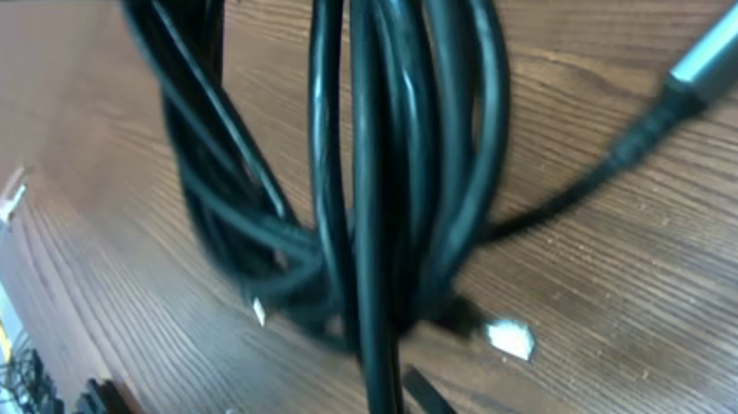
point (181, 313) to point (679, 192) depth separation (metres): 0.226
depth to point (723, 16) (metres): 0.257
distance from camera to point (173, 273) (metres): 0.496
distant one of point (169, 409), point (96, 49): point (96, 49)
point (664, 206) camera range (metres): 0.247
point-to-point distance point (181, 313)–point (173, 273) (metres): 0.042
